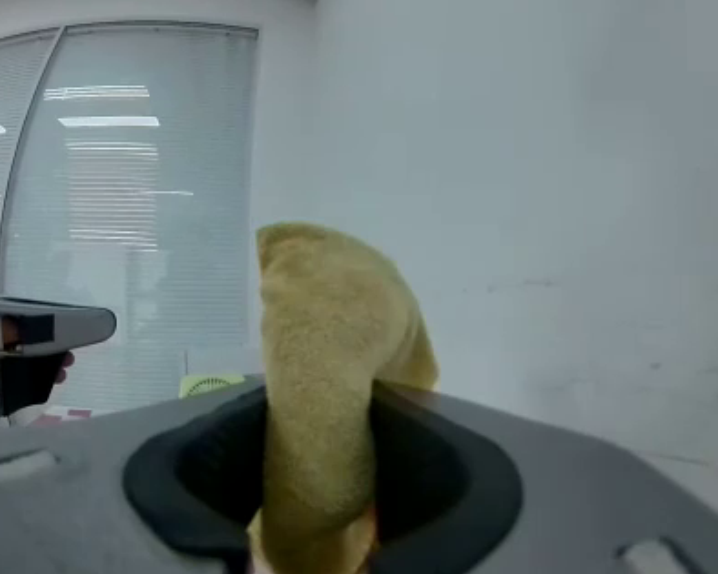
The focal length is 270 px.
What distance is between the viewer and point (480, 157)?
33.8cm

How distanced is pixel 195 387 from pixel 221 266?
0.579 m

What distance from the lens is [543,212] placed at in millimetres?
271

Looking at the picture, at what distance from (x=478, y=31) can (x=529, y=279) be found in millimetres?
361

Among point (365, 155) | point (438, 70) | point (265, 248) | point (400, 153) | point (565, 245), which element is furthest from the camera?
point (365, 155)

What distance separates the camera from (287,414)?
8.9 centimetres

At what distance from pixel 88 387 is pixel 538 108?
144.9 cm

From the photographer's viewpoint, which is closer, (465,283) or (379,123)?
(465,283)

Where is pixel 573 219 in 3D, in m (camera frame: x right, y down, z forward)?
(0.221, -0.061, 0.242)

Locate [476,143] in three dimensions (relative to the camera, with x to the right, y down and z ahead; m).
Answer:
(0.169, -0.195, 0.340)

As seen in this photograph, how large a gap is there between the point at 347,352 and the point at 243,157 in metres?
1.110

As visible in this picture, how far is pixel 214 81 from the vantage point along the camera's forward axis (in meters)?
0.880

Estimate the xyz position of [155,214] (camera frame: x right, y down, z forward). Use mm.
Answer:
(-756, -254, 834)

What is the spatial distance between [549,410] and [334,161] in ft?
2.612

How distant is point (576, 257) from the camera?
0.244m

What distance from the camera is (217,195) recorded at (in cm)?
92.6

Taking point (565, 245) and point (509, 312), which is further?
point (509, 312)

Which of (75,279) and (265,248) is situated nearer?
(265,248)

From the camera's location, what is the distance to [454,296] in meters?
0.404

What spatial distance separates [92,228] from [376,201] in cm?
103.9

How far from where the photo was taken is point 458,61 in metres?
0.335

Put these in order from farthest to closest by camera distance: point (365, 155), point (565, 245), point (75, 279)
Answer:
point (75, 279)
point (365, 155)
point (565, 245)

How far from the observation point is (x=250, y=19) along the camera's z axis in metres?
0.906
